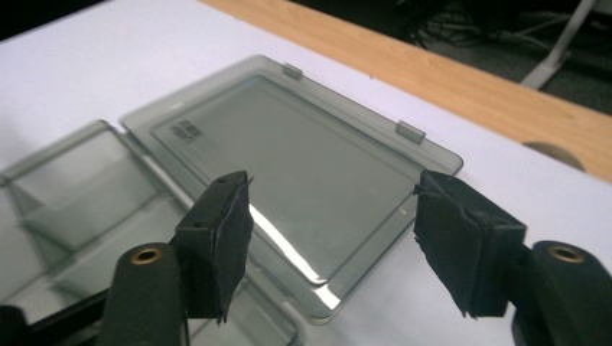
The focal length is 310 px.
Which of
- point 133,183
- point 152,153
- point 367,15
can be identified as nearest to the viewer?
point 133,183

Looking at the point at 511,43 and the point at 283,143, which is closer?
the point at 283,143

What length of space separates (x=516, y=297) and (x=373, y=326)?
11.1 centimetres

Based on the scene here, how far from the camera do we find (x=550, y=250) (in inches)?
2.48

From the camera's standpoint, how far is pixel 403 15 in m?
1.414

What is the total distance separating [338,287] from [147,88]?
0.264 metres

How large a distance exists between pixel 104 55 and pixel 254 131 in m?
0.236

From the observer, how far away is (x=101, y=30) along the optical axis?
0.389m

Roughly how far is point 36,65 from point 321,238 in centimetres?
38.2

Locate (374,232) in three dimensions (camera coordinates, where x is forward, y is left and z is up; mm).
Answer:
(187, -41, -36)

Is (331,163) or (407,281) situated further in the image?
(331,163)

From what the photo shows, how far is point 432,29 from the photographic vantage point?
155.9 cm

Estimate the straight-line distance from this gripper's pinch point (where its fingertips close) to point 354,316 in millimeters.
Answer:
89

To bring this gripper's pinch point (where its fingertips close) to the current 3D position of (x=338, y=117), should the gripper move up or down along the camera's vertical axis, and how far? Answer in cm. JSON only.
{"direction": "up", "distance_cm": 5.1}

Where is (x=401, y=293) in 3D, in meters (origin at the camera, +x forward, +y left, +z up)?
(0.169, -0.052, -0.065)

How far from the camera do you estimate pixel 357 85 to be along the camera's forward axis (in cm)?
28.2

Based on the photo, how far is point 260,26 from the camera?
1.324 ft

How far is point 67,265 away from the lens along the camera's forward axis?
7.53 inches

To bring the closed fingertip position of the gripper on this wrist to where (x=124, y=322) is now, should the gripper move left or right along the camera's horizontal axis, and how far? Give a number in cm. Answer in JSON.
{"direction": "left", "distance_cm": 3.7}

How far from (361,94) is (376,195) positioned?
0.109m

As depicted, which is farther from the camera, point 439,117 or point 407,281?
point 439,117

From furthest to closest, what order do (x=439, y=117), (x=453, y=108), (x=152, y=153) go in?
(x=453, y=108) → (x=439, y=117) → (x=152, y=153)

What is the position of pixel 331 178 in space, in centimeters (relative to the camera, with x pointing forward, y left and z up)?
(21.6, -1.8, -0.3)

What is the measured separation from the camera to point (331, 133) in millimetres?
244

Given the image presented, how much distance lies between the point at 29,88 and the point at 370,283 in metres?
0.380

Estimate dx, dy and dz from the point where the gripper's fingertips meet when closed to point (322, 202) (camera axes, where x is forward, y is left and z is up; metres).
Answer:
(0.092, -0.002, -0.013)

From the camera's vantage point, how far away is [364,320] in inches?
6.43
